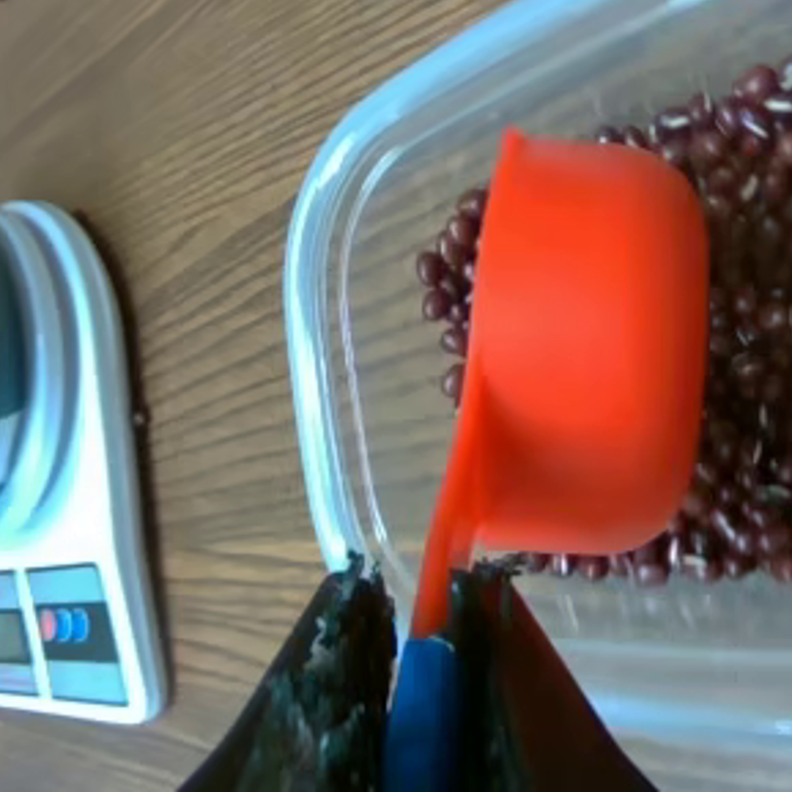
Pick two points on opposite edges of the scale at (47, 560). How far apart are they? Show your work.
Real size ≈ 21.0 cm
Edge pixels: (5, 207), (68, 712)
Size in the image = sqrt((68 - 5)^2 + (712 - 207)^2) = 509 px
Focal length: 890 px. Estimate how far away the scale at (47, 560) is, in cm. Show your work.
Depth = focal length * real size / size in the image = 890 * 21.0 / 509 = 36.7 cm
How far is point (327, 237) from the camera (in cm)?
18.4
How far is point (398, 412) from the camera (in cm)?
19.5
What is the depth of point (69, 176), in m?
0.410
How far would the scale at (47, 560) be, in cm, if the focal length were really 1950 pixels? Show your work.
Depth = focal length * real size / size in the image = 1950 * 21.0 / 509 = 80.5 cm
